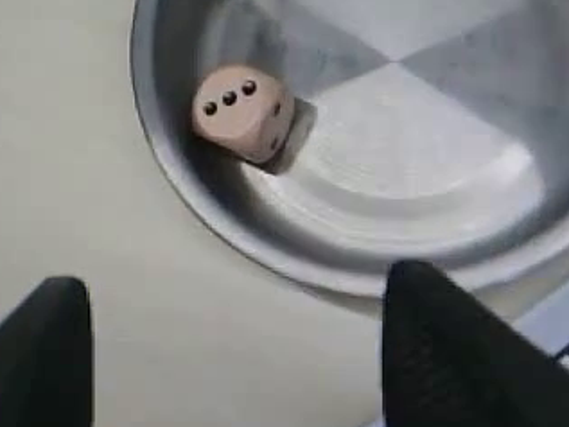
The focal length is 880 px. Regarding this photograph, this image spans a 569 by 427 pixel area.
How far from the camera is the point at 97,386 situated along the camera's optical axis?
335mm

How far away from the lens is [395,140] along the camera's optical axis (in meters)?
0.327

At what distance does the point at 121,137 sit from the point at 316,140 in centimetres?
8.0

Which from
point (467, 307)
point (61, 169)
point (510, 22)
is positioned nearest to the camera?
point (467, 307)

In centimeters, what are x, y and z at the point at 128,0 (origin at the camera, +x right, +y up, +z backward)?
(-6.5, 8.9, -36.1)

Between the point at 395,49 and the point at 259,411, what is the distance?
141 mm

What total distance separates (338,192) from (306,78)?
47 millimetres

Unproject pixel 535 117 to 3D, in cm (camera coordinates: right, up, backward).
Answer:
(8.7, 3.4, -31.9)

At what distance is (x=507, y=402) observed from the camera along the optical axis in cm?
8.4

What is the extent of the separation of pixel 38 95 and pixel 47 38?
2.6 cm

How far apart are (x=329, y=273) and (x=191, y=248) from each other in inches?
2.94

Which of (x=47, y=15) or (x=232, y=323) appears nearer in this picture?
(x=232, y=323)

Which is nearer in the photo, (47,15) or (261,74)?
(261,74)

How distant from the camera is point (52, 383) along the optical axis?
0.317ft

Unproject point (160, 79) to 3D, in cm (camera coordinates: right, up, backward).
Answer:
(-4.4, 4.8, -31.1)

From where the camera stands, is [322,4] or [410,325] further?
[322,4]

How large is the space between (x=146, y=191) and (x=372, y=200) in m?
0.088

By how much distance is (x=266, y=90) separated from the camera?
30.9cm

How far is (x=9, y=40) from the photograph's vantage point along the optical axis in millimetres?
369

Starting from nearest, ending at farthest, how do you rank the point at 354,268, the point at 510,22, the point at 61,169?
1. the point at 354,268
2. the point at 510,22
3. the point at 61,169

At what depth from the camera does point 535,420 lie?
81 mm

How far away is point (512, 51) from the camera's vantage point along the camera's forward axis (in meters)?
0.324

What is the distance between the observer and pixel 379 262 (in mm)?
309
